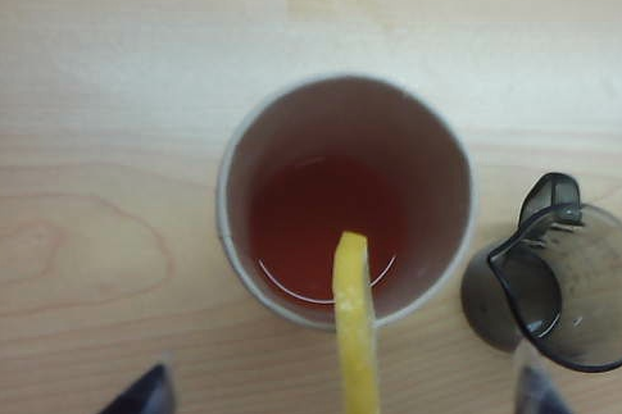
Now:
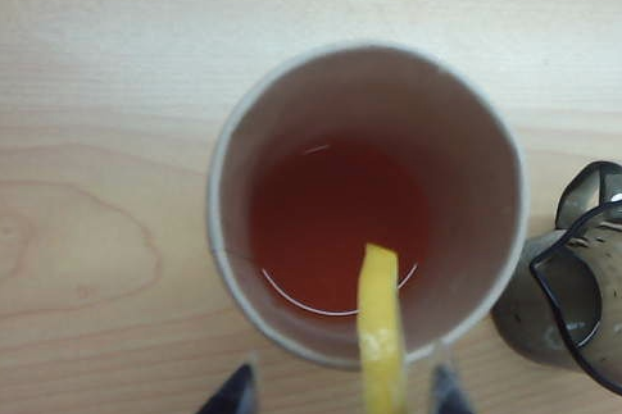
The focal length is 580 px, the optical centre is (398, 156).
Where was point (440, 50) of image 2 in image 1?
[416, 79]
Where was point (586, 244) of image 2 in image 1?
[544, 245]
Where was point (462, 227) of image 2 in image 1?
[428, 224]
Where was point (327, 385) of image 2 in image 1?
[317, 371]
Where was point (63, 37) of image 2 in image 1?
[88, 71]
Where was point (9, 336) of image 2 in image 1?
[40, 328]
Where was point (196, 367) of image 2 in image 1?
[202, 354]
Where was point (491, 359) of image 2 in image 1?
[463, 349]
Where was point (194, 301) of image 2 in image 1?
[200, 298]
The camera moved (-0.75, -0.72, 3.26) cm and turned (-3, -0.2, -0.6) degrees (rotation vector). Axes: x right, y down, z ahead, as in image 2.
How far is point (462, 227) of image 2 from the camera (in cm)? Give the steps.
Same point in image 1: (428, 224)
Lens distortion: small
With the camera's turn undone = (428, 224) rotated by (3, 0.2, 0.6) degrees = (429, 194)
Parallax in x = 429 - 462 = -33 px
Pixels from centre = 429 - 398 = 31 px
Depth = (focal length * move right - pixels from centre * move ahead) / parallax = (580 * (-0.75) - 31 * 3.26) / (-33) = (-435 - 101.06) / (-33) = -536.06 / (-33) = 16.2 cm
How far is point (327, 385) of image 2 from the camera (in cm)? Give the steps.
Same point in image 1: (317, 371)
Lens distortion: small
With the camera's turn undone = (317, 371) rotated by (3, 0.2, 0.6) degrees = (318, 336)
Parallax in y = 336 - 385 = -49 px
Pixels from centre = 336 - 156 = 180 px
Depth = (focal length * move down - pixels from centre * move ahead) / parallax = (580 * (-0.72) - 180 * 3.26) / (-49) = (-417.6 - 586.8) / (-49) = -1004.4 / (-49) = 20.5 cm
